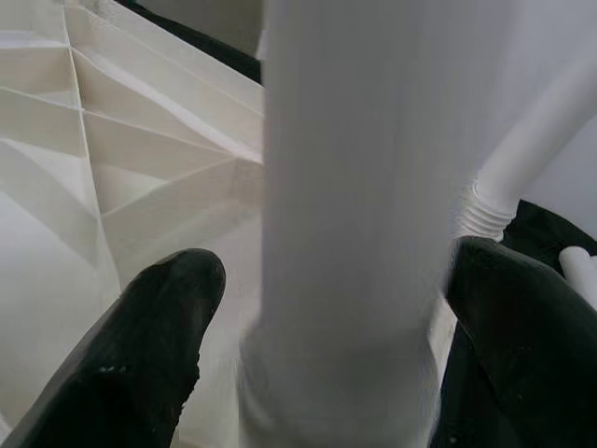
[request] Estimate the distance between the camera and the spot at (212,255). (Unit: centimeters) Round it. Number only.
[reply] 9
[request] Estimate the distance between the camera and the spot at (182,292). (Unit: centimeters) Round it. Number only.
[reply] 8
[request] Estimate the distance between the camera and the spot at (483,343). (Unit: centimeters) Round it. Number only.
[reply] 8
[request] Estimate the distance between the camera and the spot at (341,433). (Unit: centimeters) Round it. Number only.
[reply] 8
[request] Estimate the distance between the camera and the spot at (527,379). (Unit: centimeters) Round it. Number only.
[reply] 7
[request] Estimate the distance between the camera and the spot at (560,334). (Unit: centimeters) Round it. Number only.
[reply] 6
[request] What's the distance from my viewpoint to the spot at (492,353)? (Unit: centimeters) Round it. Number only.
[reply] 8
